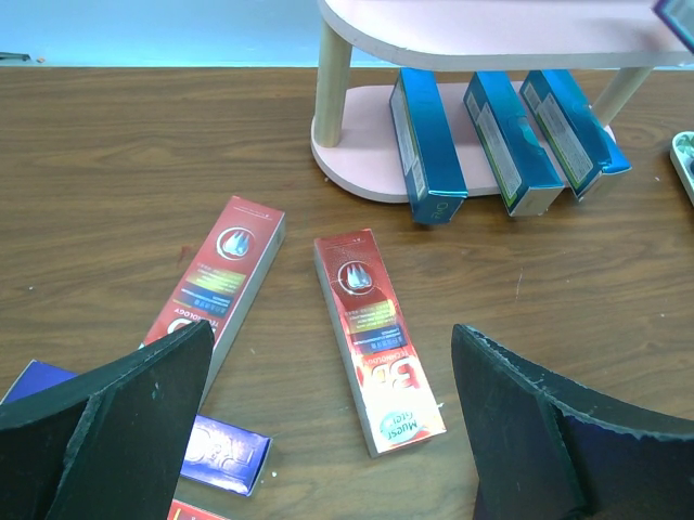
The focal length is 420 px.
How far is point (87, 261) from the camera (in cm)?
40.2
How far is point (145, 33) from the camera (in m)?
0.550
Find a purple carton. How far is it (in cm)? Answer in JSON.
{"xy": [225, 454], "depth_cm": 29.0}
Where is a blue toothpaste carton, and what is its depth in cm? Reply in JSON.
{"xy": [437, 190], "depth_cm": 39.9}
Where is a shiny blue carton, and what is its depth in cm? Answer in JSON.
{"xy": [591, 159], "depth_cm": 45.5}
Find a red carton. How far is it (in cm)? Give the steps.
Location: (394, 398)
Opposite edges: (339, 236), (408, 445)
Size in the image = √((408 - 339)² + (445 - 236)²) = 220 px
Real size ≈ 19.0 cm
Distance = focal length · real size / size in the image = 420 · 19.0 / 220 = 36.3 cm
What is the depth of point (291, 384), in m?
0.368
